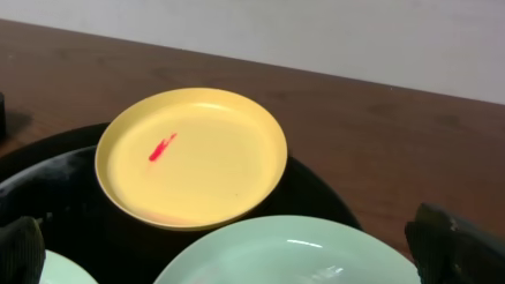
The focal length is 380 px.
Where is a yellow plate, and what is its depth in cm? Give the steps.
Location: (193, 158)
Opposite edges: (95, 159), (286, 159)
Size in pixels = 286 - 95 = 191 px
True size ≈ 18.1 cm
Distance from the camera = focal length · true size / size in pixels = 380 · 18.1 / 191 = 36.0 cm
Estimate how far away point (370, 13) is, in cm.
53.6
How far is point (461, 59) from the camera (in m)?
0.519
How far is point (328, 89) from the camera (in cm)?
55.5
